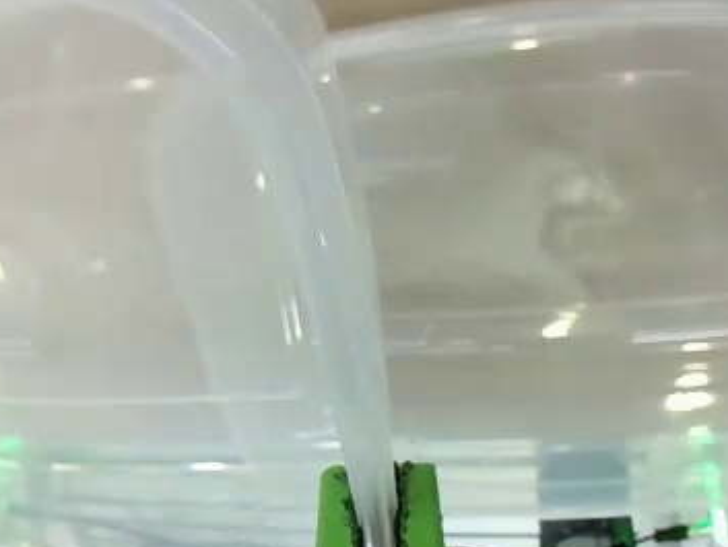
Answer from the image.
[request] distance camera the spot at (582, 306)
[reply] That's 37.4 cm.
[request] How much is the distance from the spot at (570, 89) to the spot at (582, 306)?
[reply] They're about 11.3 cm apart.
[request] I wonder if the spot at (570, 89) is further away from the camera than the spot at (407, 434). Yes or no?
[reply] No.
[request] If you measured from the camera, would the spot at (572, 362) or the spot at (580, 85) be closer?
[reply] the spot at (580, 85)
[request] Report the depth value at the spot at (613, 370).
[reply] The camera is 38.7 cm from the spot at (613, 370).
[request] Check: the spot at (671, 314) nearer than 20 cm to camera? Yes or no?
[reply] No.
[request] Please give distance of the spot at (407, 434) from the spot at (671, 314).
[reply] 16.5 cm or so.
